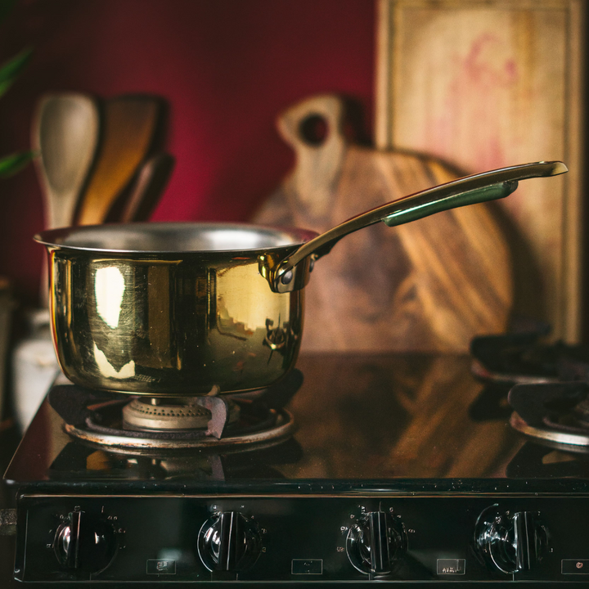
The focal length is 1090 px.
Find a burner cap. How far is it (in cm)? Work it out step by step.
Position in the image: (170, 414)
Endpoints: (123, 415), (239, 413)
Apparent span = √((239 − 123)² + (415 − 413)²) = 116 px
Real span ≈ 7.8 cm
Distance = focal length × real span / apparent span = 1090 × 7.8 / 116 = 73.3 cm
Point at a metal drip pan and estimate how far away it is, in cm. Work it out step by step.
Position in the image: (186, 442)
Endpoints: (68, 433), (292, 432)
Apparent span = √((292 − 68)² + (433 − 432)²) = 224 px
Real span ≈ 14.7 cm
Distance = focal length × real span / apparent span = 1090 × 14.7 / 224 = 71.5 cm
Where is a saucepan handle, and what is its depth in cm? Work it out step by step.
Position in the image: (411, 213)
Endpoints: (267, 269), (559, 161)
Apparent span = √((559 − 267)² + (269 − 161)²) = 311 px
Real span ≈ 18.8 cm
Distance = focal length × real span / apparent span = 1090 × 18.8 / 311 = 65.9 cm
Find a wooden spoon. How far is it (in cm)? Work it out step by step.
Position in the image: (65, 152)
Endpoints: (58, 226), (69, 93)
Apparent span = √((69 − 58)² + (226 − 93)²) = 133 px
Real span ≈ 12.9 cm
Distance = focal length × real span / apparent span = 1090 × 12.9 / 133 = 105.7 cm
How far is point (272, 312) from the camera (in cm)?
70.8
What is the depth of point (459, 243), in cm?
105.4
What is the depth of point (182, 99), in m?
1.097
